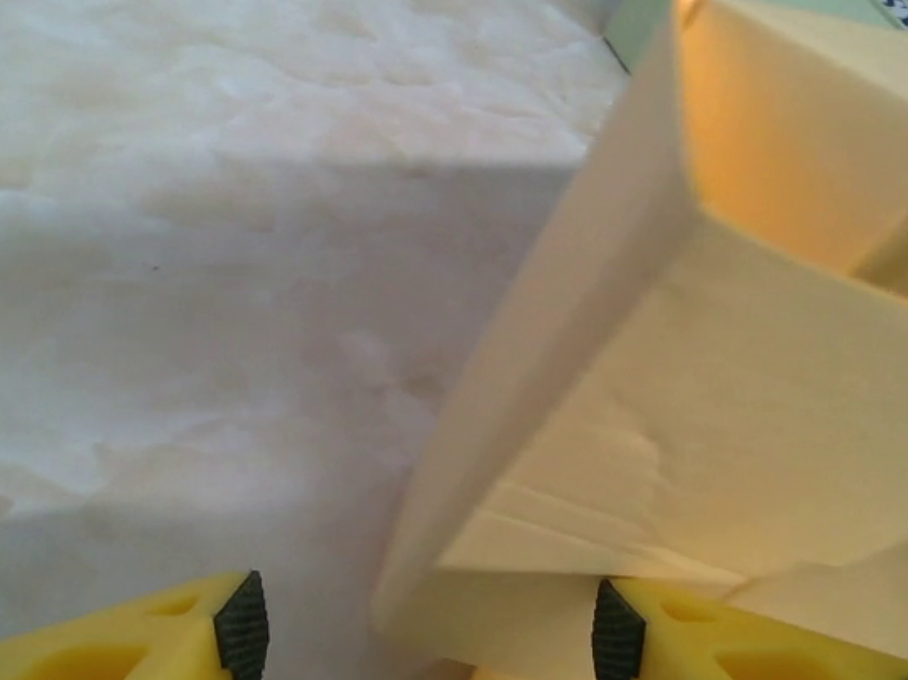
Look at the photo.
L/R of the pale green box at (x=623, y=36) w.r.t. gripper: right
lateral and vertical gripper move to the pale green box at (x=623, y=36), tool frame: 0.083 meters to the right, then 0.075 meters up
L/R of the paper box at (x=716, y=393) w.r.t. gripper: right
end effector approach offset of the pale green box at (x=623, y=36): 0.252 meters
